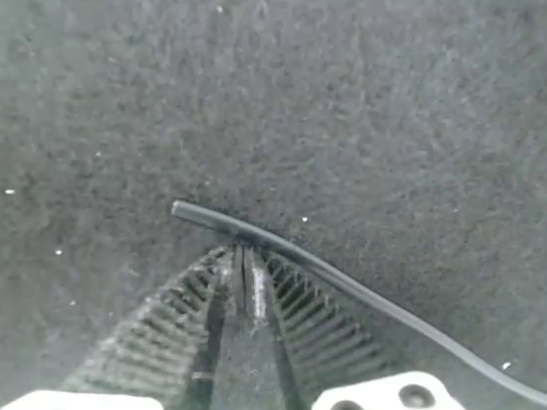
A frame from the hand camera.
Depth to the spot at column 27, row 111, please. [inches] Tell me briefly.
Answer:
The camera is 4.1 in from the spot at column 27, row 111.
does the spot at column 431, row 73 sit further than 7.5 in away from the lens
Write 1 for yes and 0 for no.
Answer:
0
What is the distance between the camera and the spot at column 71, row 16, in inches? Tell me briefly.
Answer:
Around 3.9 in.
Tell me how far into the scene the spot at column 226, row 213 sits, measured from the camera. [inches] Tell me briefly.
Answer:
The camera is 4.5 in from the spot at column 226, row 213.
